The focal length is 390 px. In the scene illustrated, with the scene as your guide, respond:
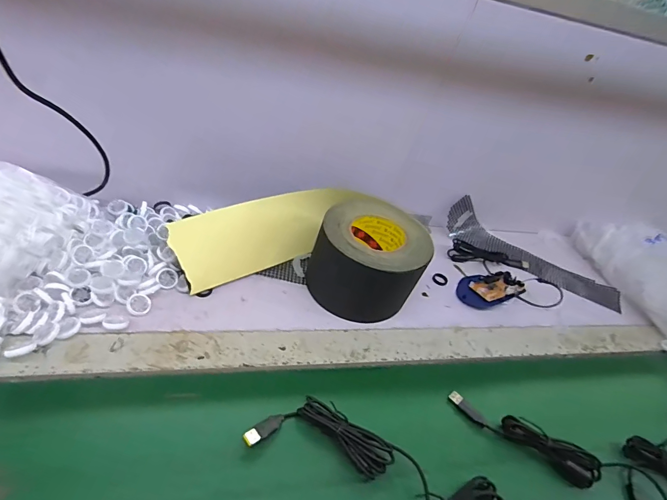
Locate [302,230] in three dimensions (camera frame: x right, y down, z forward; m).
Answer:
(-0.049, -0.031, 0.602)

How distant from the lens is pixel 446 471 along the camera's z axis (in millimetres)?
407

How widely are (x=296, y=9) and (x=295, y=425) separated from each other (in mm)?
566

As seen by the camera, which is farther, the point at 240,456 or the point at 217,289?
the point at 217,289

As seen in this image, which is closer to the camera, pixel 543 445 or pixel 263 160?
pixel 543 445

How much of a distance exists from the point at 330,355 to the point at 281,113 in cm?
41.9

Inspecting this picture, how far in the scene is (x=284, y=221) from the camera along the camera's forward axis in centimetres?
57.8

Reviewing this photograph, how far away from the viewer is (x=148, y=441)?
35.6cm

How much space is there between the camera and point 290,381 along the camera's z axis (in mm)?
441

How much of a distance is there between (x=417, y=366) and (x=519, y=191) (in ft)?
2.020

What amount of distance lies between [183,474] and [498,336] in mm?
458

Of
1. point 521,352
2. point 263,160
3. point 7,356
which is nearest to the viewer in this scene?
point 7,356

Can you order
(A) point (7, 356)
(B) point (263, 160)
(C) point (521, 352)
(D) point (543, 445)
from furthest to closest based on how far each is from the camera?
(B) point (263, 160)
(C) point (521, 352)
(D) point (543, 445)
(A) point (7, 356)

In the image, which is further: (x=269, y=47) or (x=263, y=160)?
(x=263, y=160)

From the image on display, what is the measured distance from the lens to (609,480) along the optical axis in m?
0.455

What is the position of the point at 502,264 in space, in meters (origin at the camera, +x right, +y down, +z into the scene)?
(0.301, 0.026, 0.725)

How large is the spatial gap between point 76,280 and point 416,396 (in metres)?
0.423

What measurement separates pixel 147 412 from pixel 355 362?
0.240 metres

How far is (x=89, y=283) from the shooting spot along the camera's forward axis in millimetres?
439

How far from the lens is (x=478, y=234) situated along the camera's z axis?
80.3 centimetres

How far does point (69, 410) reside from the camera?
35.1 centimetres

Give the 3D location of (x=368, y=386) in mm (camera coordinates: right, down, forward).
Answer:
(40, 160, 460)

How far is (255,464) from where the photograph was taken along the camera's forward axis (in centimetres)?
36.4
